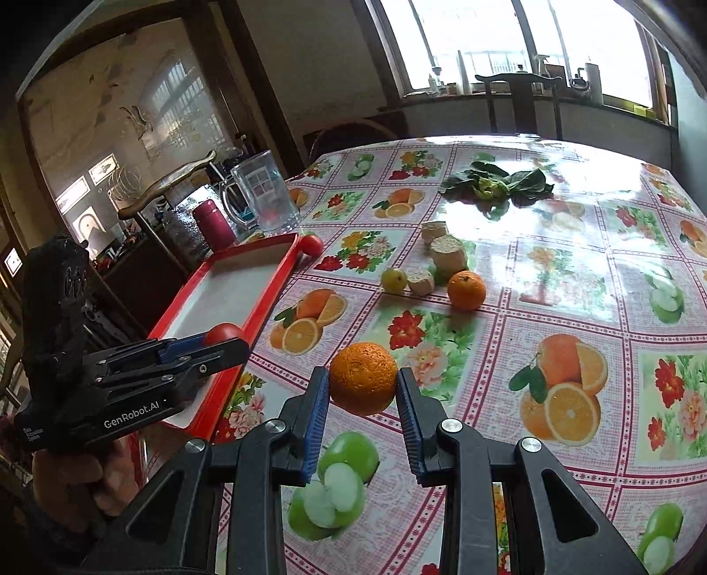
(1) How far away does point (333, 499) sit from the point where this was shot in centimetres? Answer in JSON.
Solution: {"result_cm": 14.7}
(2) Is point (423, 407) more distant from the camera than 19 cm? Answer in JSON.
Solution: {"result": false}
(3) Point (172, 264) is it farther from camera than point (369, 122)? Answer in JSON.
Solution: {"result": false}
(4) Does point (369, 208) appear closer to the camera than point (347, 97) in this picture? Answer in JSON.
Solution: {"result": true}
